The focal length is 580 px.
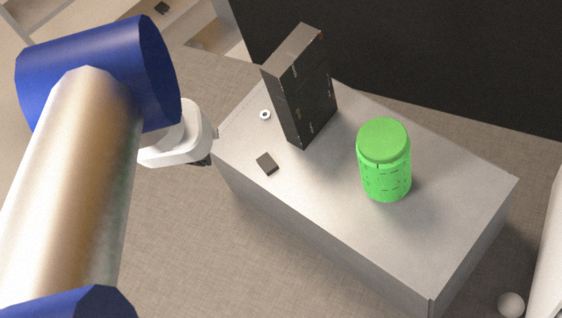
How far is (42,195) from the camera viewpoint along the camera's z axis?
294 mm

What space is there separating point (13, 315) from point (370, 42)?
1.27 m

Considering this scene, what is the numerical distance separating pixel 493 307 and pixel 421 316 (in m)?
0.13

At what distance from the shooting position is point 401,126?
765 mm

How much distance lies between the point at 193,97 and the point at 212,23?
1133mm

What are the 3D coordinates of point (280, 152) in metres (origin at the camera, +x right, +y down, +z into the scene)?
(-0.002, -0.010, 0.940)

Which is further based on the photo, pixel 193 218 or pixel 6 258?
pixel 193 218

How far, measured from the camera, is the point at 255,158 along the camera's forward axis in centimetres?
94.5

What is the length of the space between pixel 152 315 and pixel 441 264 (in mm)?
528

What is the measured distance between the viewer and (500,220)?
35.67 inches

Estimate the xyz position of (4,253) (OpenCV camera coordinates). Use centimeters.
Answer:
(-12.8, 4.4, 26.6)

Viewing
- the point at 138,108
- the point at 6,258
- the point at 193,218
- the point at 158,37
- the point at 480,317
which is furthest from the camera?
the point at 193,218

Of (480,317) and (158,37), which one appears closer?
(158,37)

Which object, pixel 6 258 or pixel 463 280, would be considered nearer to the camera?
pixel 6 258

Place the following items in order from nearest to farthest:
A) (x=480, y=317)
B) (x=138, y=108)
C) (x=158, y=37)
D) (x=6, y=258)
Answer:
(x=6, y=258) < (x=138, y=108) < (x=158, y=37) < (x=480, y=317)

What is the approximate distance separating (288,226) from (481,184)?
1.118 ft

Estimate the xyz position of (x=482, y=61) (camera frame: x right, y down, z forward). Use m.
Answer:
(0.450, -0.219, 1.287)

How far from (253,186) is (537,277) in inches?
18.20

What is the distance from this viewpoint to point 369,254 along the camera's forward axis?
0.83m

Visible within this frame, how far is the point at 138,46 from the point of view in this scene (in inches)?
15.66

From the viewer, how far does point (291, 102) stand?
2.702 ft

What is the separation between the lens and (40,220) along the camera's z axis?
0.917 ft

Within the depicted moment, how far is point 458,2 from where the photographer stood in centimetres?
116.7
